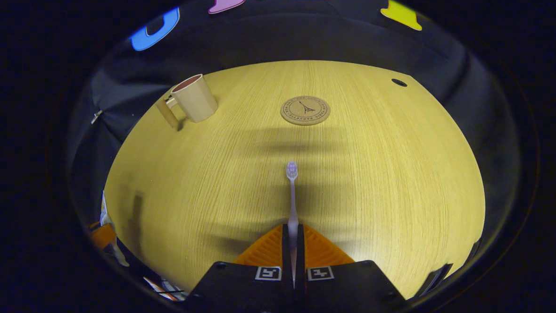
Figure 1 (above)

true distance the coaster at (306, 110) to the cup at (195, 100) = 0.22 metres
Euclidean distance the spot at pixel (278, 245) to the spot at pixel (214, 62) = 0.66 metres
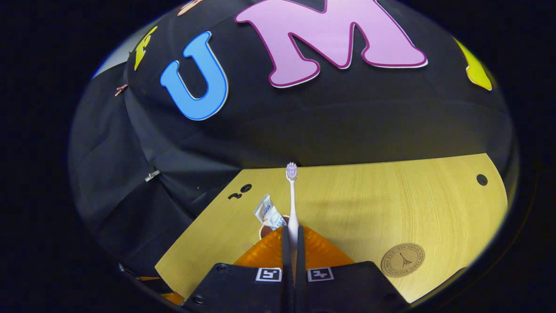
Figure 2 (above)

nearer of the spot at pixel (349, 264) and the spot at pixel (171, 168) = The spot at pixel (349, 264)
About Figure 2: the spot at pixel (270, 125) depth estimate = 0.43 metres
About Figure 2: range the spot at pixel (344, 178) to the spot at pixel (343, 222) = 0.17 metres
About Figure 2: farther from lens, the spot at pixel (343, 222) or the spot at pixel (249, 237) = The spot at pixel (249, 237)
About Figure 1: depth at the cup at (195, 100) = 0.25 metres
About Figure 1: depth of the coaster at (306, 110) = 0.26 metres
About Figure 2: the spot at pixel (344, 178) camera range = 0.42 metres
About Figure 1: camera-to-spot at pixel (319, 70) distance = 0.37 metres
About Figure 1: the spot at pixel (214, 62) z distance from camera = 0.45 metres
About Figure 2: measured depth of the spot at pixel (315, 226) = 0.31 metres
